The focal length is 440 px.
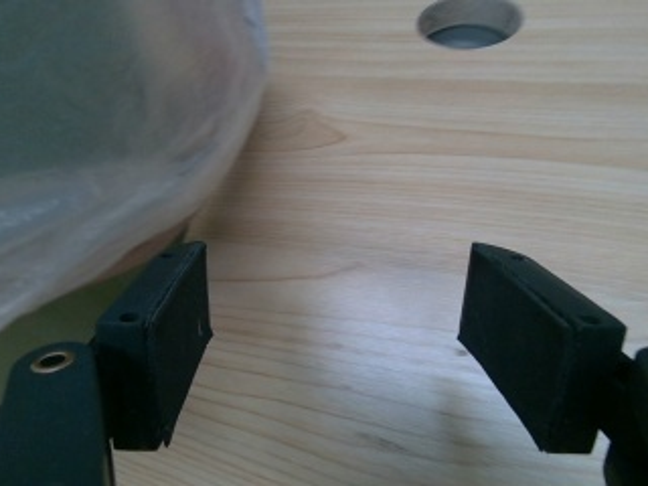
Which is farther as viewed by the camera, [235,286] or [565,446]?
[235,286]

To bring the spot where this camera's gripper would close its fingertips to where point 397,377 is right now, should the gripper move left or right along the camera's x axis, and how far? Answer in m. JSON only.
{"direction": "right", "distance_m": 0.019}

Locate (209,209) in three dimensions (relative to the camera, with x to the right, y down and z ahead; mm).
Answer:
(-47, -14, 178)

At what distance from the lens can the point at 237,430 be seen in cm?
12.9

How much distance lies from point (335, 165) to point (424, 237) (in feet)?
0.16

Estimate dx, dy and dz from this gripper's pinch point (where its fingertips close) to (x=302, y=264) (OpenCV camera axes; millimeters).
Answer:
(-10, 1, 45)

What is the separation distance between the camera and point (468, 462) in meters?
0.12

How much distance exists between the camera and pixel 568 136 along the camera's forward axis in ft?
0.57

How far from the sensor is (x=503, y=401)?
0.12 m

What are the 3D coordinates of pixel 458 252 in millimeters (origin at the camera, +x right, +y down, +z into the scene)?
(45, 3, 152)

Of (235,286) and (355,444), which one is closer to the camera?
(355,444)

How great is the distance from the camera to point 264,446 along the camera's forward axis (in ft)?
0.41

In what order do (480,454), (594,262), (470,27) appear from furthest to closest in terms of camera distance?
1. (470,27)
2. (594,262)
3. (480,454)

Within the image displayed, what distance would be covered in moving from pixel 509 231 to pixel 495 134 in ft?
0.15

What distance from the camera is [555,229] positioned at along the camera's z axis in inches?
5.97

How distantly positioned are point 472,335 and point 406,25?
0.614 feet

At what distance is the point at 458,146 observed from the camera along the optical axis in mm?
178

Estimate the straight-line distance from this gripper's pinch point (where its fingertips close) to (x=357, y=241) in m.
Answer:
0.05

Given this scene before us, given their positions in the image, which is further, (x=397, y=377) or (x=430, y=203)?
(x=430, y=203)

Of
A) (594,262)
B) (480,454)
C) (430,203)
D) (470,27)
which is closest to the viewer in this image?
(480,454)

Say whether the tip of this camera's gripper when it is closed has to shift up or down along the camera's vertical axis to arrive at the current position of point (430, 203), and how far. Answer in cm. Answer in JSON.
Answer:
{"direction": "up", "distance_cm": 2.1}

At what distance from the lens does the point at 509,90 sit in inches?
7.52

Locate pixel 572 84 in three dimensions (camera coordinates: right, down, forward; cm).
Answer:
(10.3, -6.6, 18.8)

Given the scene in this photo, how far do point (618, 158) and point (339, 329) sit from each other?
0.12 metres

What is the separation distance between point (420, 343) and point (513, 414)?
3.1 cm

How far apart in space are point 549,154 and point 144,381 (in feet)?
0.53

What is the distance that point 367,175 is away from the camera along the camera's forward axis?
176 millimetres
